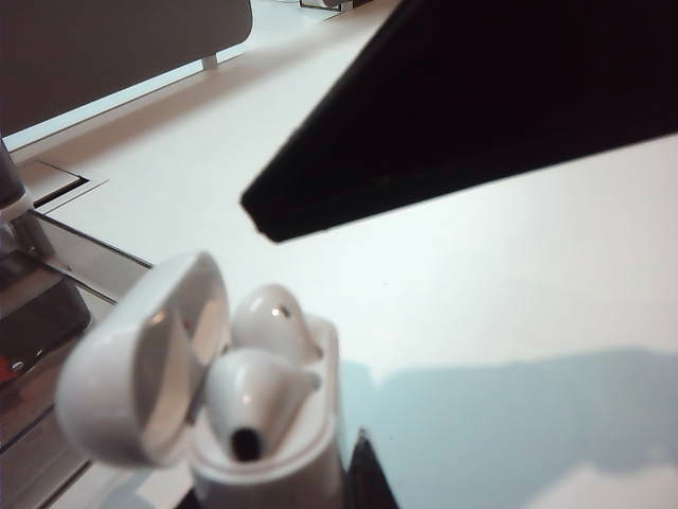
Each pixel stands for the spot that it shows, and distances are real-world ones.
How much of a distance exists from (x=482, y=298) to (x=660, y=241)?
0.529 feet

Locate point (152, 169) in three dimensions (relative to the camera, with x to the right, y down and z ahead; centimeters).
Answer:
(-20.3, -9.0, 50.0)

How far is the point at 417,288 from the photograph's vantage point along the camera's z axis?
346 mm

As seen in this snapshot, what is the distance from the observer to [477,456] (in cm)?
24.7

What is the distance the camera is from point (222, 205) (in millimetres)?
442

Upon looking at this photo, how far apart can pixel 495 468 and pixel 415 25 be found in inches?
9.00

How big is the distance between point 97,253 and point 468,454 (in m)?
0.217

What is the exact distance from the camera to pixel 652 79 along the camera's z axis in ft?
0.252

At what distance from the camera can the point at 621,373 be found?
0.930ft

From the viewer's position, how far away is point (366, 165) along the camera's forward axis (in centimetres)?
8.2

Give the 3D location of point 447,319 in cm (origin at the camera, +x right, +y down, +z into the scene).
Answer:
(6.7, 4.3, 32.2)

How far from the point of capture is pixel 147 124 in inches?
23.19

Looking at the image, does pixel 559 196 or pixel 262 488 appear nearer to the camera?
pixel 262 488

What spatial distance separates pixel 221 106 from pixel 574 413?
542 mm

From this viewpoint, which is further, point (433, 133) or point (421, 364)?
point (421, 364)

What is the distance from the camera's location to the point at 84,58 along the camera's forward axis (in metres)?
0.558

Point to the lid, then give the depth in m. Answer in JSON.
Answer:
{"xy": [138, 366], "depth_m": 0.062}
